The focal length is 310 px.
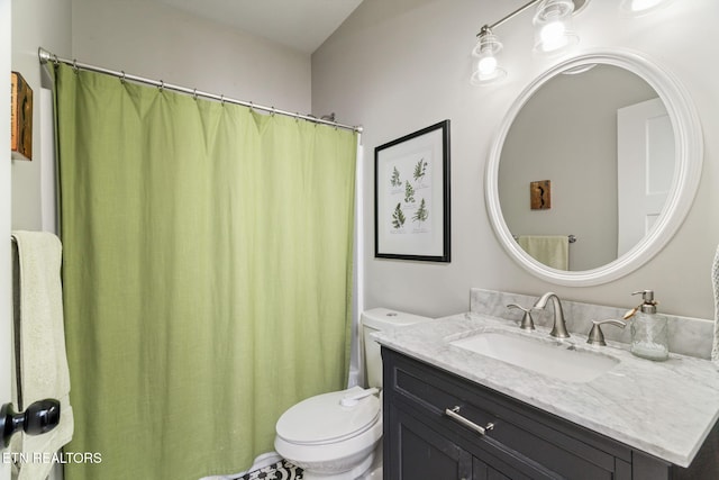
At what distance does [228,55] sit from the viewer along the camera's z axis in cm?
226

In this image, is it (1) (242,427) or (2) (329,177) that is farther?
(2) (329,177)

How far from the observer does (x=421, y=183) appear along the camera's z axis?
5.42 feet

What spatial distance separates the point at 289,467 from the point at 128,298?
120 centimetres

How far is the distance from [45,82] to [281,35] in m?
1.59

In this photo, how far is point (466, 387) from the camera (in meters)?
0.83

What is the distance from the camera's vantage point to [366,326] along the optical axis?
5.72ft

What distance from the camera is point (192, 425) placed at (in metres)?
1.51

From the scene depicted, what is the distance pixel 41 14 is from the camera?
112 cm

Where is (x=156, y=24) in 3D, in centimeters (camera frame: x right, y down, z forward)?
(-132, -140, 200)

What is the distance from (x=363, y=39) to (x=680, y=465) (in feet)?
7.67

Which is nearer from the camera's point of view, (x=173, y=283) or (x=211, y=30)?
(x=173, y=283)

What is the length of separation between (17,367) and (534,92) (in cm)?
180

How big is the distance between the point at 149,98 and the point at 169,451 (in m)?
1.66

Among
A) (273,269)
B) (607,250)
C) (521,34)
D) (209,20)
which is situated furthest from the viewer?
(209,20)

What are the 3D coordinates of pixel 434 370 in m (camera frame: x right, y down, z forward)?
(0.22, 0.39, 0.92)

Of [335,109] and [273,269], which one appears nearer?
[273,269]

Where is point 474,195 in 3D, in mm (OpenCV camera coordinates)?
(523, -204, 1399)

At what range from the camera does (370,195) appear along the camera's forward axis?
2.03 meters

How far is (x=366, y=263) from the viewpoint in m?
2.06

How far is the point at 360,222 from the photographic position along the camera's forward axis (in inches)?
82.0

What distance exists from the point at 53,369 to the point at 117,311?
638 mm

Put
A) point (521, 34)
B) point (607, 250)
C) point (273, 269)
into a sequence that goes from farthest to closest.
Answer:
1. point (273, 269)
2. point (521, 34)
3. point (607, 250)
